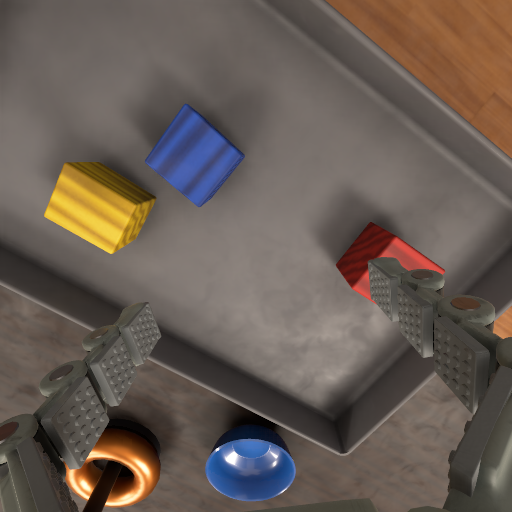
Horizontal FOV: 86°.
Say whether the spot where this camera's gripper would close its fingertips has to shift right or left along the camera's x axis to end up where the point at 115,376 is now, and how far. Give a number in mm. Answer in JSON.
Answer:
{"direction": "left", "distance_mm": 59}

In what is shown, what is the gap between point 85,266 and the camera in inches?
11.27

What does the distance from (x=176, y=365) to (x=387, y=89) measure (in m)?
0.309

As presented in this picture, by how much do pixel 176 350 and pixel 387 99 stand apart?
31.0 cm

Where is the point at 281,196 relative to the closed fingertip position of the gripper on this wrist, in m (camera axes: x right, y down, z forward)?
(0.023, -0.080, 0.112)

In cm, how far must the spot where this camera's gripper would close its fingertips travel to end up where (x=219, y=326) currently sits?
17.5

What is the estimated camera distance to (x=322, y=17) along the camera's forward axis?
18.4 cm

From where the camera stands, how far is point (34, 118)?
241mm

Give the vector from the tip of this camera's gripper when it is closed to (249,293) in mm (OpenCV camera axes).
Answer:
(-8, 17, 146)

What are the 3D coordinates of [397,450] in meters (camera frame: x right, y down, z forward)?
(0.193, 0.266, 0.376)

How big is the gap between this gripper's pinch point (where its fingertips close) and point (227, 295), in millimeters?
152

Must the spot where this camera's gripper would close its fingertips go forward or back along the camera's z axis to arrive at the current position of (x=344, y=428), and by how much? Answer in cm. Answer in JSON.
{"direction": "forward", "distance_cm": 18.1}

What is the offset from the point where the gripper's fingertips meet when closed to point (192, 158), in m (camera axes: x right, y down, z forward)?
(-0.048, -0.094, 0.053)

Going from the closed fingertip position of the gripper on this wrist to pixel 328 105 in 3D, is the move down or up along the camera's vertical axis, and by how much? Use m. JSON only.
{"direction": "up", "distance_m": 0.151}

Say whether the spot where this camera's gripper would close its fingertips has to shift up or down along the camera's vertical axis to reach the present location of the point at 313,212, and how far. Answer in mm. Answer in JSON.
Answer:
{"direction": "up", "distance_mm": 65}

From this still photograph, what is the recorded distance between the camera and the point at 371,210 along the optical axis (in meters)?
0.263

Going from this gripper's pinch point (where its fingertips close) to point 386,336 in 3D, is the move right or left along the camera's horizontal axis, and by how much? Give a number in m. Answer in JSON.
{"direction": "right", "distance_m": 0.145}

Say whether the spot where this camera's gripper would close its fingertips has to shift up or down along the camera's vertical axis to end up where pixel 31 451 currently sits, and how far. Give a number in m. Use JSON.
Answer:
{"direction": "down", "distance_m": 0.028}

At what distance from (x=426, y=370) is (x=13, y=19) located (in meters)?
0.477

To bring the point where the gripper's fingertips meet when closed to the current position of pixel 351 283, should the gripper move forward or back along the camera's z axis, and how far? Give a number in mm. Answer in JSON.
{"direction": "forward", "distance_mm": 86}
